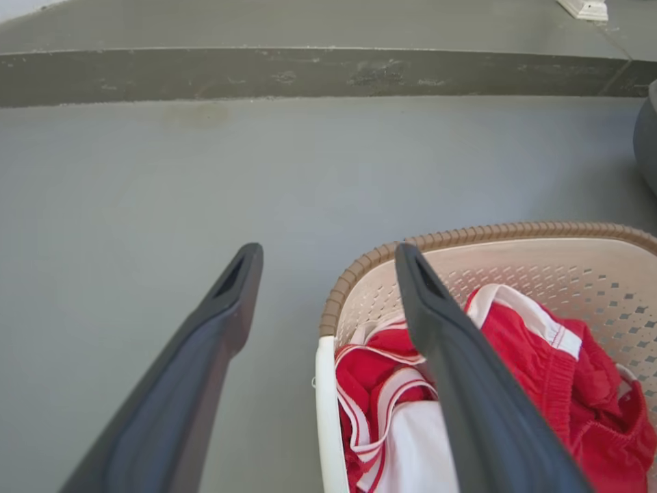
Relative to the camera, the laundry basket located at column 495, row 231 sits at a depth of 24.0 cm.
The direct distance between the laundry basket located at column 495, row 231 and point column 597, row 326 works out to 14.1 cm.
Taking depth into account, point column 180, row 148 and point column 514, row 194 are 41.0 cm apart.
